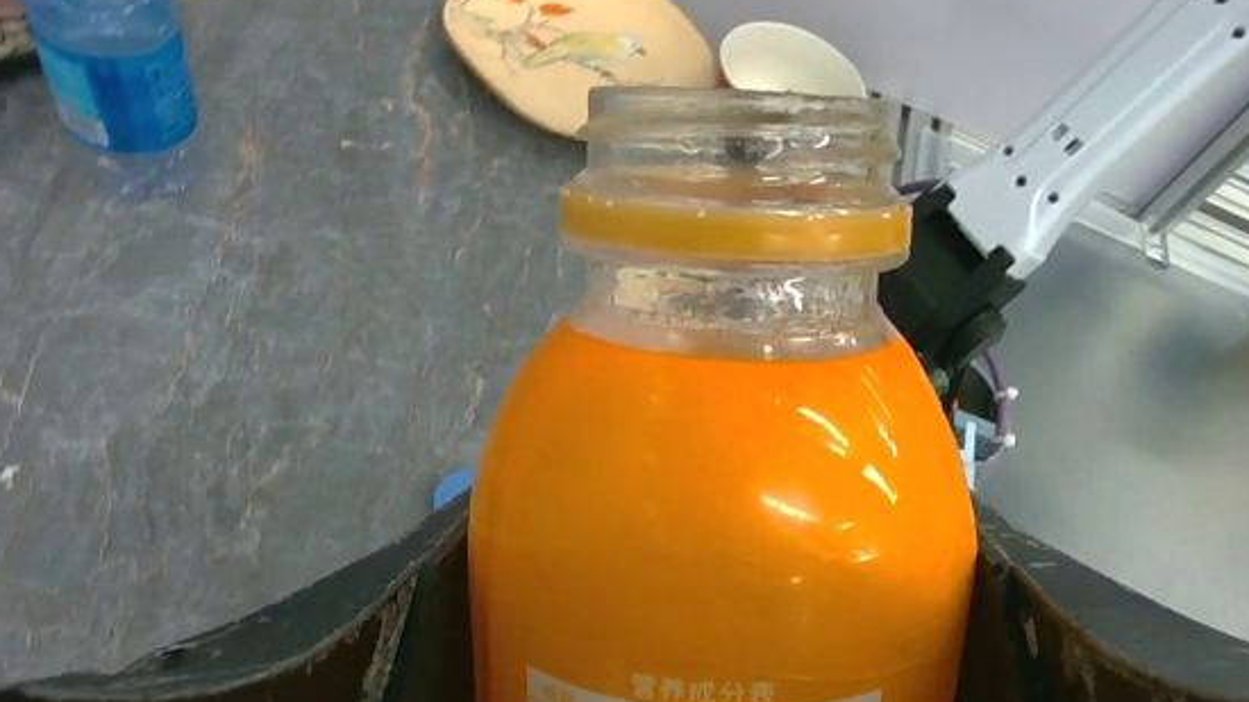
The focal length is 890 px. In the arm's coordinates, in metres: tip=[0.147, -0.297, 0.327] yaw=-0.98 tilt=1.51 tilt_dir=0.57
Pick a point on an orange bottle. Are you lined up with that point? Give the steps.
Orange bottle: pixel (723, 544)
Where the gripper would land, going straight down: (718, 482)
Gap right in the picture ≈ -0.015 m
Gap up in the picture ≈ -0.037 m
Picture right, in the arm's axes = (cos(yaw), sin(yaw)) = (cos(-0.98), sin(-0.98)) = (0.557, -0.830)
Picture up, in the arm's axes = (-sin(yaw), cos(yaw)) = (0.830, 0.557)
Move = gap right · picture right + gap up · picture up = -0.015 · (0.557, -0.830) + (-0.037) · (0.830, 0.557) = (-0.039, -0.008) m
Target = tip + move = (0.147, -0.297) + (-0.039, -0.008) = (0.108, -0.305) m
Length of the move = √((-0.039)² + (-0.008)²) = 0.040 m
Lined up (within 0.02 m)? 0.040 ≥ 0.02, so no
